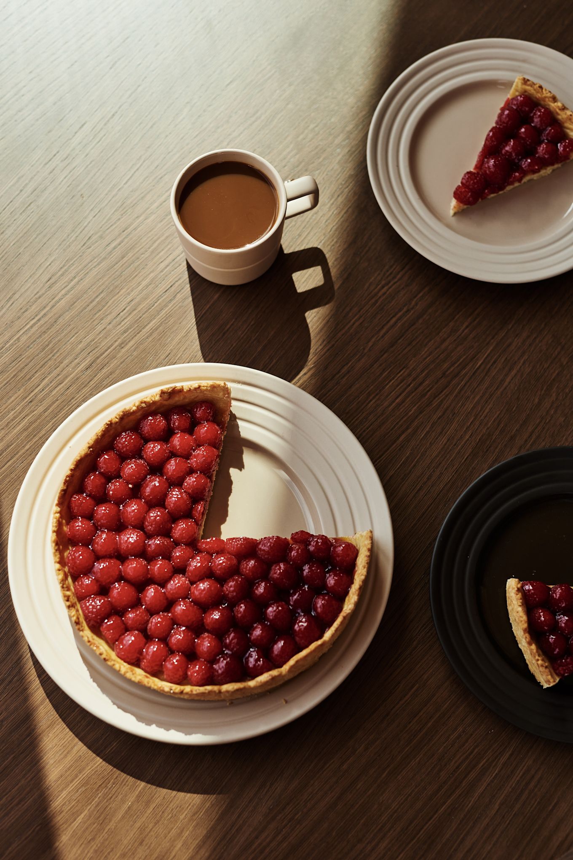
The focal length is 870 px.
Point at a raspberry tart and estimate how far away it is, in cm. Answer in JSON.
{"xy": [186, 573], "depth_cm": 62.2}
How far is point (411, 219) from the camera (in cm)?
70.2
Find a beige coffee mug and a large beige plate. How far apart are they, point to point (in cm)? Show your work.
Beige coffee mug: pixel (253, 251), depth ~ 64.8 cm
Large beige plate: pixel (245, 501), depth ~ 67.2 cm
Offset across the image ~ 18.8 cm
Depth offset = 67.2 - 64.8 = 2.4 cm
Distance = sqrt(offset across the image**2 + depth offset**2) = sqrt(18.8**2 + 2.4**2) = 19.0 cm
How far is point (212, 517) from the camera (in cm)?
66.9
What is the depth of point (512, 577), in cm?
65.7
